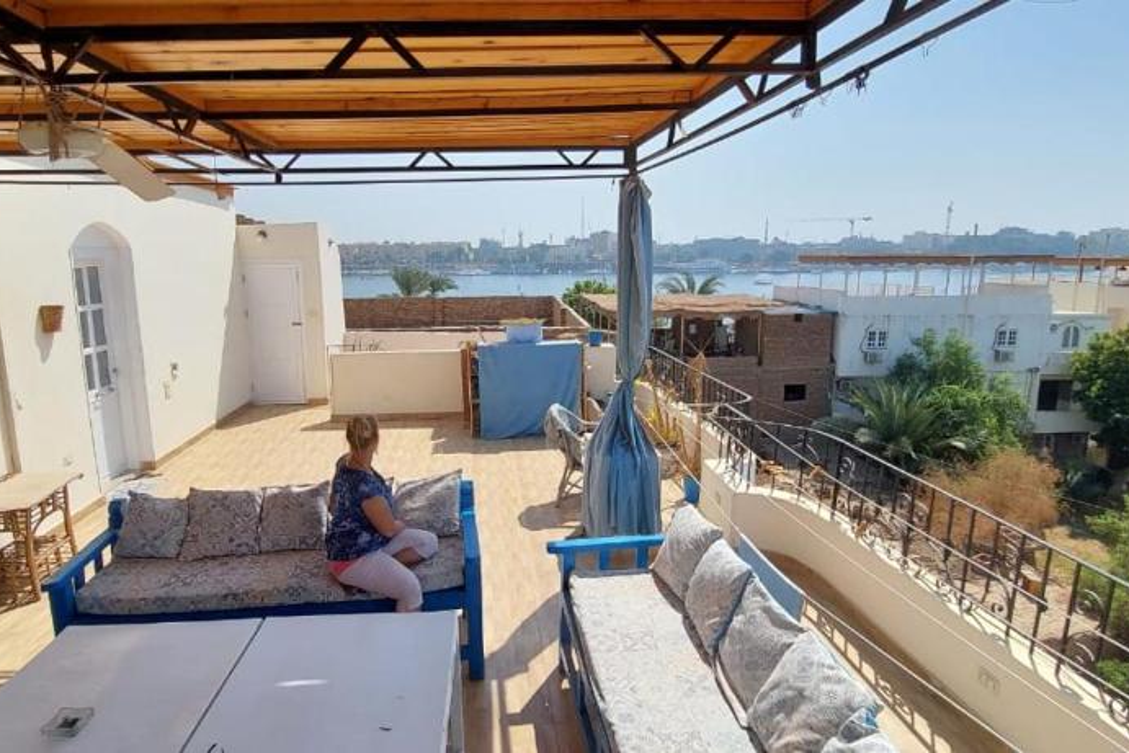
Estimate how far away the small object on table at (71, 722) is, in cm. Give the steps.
Opposite edges: (42, 732), (94, 709)
Physical size ≈ 16.6 cm
Size in pixels = √((94 − 42)² + (732 − 709)²) = 57 px
Focal length ≈ 710 px
Depth = focal length × physical size / size in pixels = 710 × 16.6 / 57 = 206.8 cm
